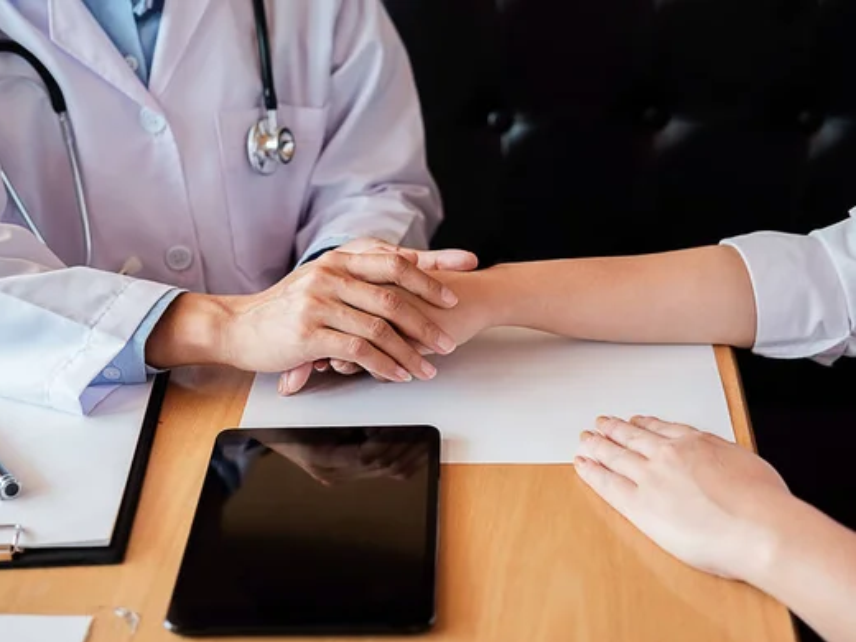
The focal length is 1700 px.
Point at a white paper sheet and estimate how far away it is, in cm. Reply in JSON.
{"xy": [516, 394], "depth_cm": 106.2}
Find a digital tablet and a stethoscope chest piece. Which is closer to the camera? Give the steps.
Digital tablet: at (315, 535), depth: about 95.2 cm
Stethoscope chest piece: at (269, 147), depth: about 126.1 cm
Compare the depths: 95.2 < 126.1
Answer: digital tablet
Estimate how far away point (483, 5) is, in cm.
145.6
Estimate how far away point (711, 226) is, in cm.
152.3
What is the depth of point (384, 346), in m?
1.070
